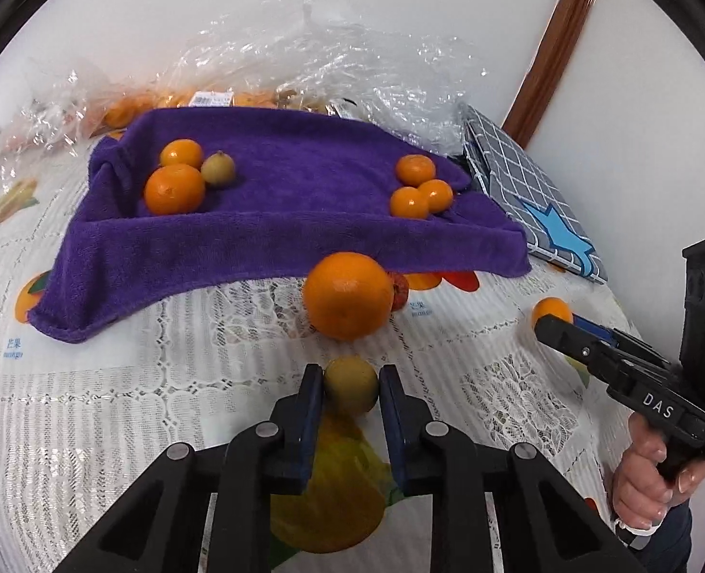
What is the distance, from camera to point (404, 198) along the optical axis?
222 millimetres

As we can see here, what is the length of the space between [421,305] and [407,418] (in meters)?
0.109

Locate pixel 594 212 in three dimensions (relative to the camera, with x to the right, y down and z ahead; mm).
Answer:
(508, -161, 452)

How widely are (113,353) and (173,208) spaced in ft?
0.305

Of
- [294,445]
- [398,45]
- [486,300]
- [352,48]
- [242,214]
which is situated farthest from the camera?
[352,48]

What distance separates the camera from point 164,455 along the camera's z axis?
59 millimetres

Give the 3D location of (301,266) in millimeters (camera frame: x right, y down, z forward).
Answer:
(-28, -11, 162)

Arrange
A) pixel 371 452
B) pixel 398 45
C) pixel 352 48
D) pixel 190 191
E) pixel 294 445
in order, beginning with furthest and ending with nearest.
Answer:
1. pixel 352 48
2. pixel 398 45
3. pixel 190 191
4. pixel 371 452
5. pixel 294 445

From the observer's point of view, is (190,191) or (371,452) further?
(190,191)

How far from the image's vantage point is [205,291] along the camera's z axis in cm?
14.4

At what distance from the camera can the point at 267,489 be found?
61mm

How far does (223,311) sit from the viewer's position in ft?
0.457

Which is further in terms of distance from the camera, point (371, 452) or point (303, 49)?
point (303, 49)

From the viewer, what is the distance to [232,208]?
0.187m

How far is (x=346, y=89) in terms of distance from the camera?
0.321 m

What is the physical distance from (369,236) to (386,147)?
0.211 m

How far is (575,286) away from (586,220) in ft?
1.046

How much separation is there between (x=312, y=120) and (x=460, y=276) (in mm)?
228

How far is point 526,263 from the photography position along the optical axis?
0.846ft

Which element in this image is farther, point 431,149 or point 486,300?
point 431,149

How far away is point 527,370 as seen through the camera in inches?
6.82

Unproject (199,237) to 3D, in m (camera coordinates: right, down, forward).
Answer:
(-0.073, -0.024, 0.127)

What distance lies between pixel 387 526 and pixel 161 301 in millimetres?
149
